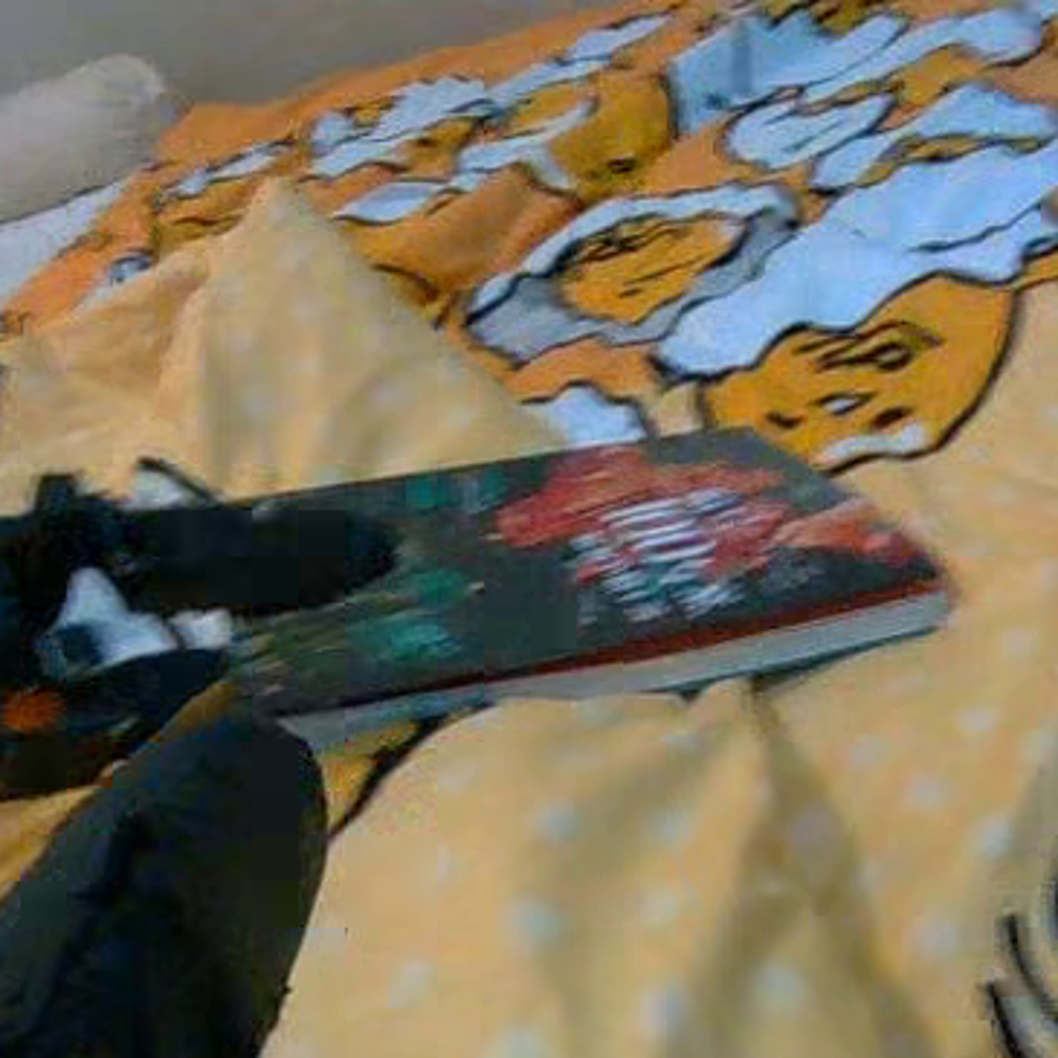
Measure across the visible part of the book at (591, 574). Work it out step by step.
Real span ≈ 19.3 cm
Edge pixels: (240, 626), (896, 529)
Apparent span = √((896 − 240)² + (626 − 529)²) = 663 px
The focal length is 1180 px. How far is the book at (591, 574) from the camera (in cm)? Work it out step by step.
Depth = focal length × real span / apparent span = 1180 × 19.3 / 663 = 34.3 cm
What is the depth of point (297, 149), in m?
1.04
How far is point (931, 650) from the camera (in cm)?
32.4
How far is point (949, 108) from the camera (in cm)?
65.7
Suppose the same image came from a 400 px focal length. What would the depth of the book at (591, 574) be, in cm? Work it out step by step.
Depth = focal length × real span / apparent span = 400 × 19.3 / 663 = 11.6 cm
